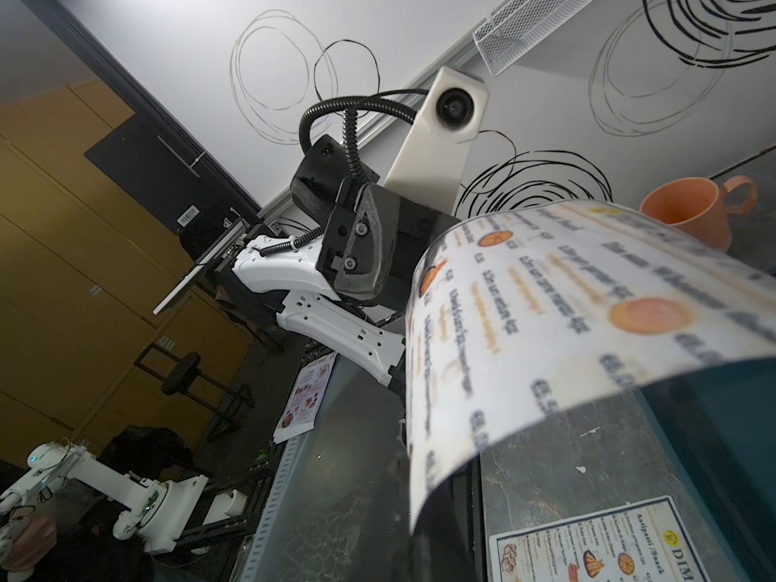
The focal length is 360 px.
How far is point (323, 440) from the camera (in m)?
0.780
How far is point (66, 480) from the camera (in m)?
0.782
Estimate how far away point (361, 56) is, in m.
0.614
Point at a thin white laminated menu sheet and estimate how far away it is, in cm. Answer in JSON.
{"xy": [626, 547], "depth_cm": 36.6}
